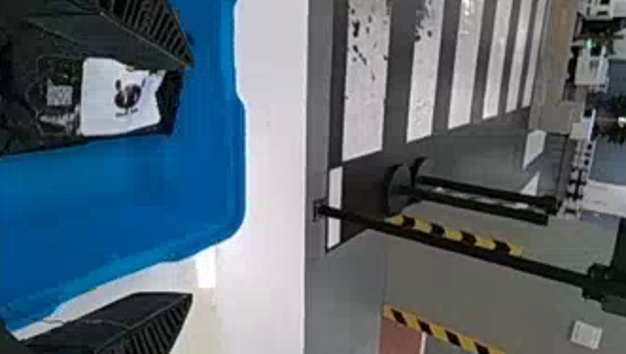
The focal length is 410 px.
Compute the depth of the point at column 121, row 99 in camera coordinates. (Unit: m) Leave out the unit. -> 0.306
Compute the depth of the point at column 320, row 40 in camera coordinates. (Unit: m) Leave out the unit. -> 1.723
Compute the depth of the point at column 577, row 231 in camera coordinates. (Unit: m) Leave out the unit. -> 2.341
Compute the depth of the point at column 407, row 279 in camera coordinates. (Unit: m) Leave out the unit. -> 2.590
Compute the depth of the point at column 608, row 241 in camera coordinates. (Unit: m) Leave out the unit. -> 2.233
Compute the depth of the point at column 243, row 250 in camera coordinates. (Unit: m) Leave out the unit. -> 0.495
